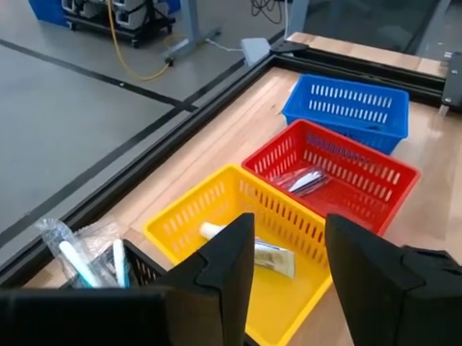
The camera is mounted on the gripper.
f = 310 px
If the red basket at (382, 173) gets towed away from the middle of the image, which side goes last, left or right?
left
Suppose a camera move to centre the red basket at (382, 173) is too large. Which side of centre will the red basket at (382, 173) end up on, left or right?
left
